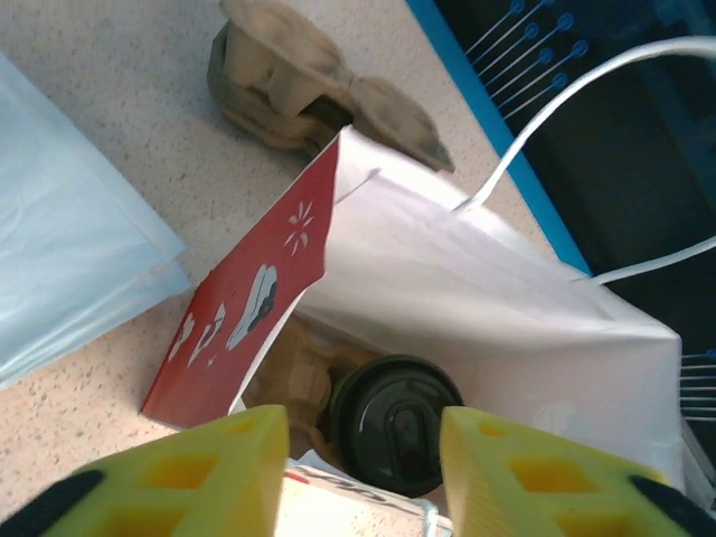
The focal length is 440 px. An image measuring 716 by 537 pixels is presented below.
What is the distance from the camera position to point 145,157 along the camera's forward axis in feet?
1.223

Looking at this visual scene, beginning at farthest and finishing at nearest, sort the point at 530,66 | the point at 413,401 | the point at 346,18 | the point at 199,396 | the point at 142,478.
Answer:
the point at 530,66 > the point at 346,18 > the point at 413,401 > the point at 199,396 > the point at 142,478

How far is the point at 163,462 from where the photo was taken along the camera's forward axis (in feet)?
0.226

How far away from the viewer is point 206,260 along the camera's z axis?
37.7 centimetres

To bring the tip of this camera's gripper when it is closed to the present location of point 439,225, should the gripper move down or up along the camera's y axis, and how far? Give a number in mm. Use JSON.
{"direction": "up", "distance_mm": 53}

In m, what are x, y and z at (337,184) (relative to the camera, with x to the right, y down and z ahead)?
(-0.008, -0.034, 0.179)

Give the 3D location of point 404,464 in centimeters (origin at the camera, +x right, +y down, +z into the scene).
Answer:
(2.8, 11.9, 26.2)

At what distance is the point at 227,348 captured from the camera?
0.179m

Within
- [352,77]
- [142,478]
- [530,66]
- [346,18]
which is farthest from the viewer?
[530,66]

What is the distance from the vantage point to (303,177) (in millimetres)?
178

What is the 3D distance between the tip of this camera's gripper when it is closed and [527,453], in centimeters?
3.6

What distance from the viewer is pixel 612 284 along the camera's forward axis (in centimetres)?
64.3

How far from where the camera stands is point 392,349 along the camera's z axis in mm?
383

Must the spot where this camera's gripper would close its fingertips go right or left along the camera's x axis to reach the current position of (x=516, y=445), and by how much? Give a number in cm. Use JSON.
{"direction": "right", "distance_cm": 2.5}

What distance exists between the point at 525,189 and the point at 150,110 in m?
0.488

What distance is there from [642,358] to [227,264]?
0.784 ft

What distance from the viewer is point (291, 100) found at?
32.8 centimetres

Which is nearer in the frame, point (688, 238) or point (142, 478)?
point (142, 478)

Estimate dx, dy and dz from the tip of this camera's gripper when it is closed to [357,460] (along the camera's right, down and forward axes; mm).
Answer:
(-2, 80, 164)

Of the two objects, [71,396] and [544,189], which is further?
[544,189]

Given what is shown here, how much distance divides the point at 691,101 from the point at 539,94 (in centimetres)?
17.4

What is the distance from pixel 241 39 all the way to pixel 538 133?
467 millimetres

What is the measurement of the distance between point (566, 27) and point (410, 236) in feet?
1.595

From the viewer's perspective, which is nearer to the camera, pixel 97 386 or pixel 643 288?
pixel 97 386

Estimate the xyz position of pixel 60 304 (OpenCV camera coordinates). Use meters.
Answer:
(-0.187, 0.023, 0.272)

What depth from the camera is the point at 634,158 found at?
1.779ft

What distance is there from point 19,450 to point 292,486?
0.198 m
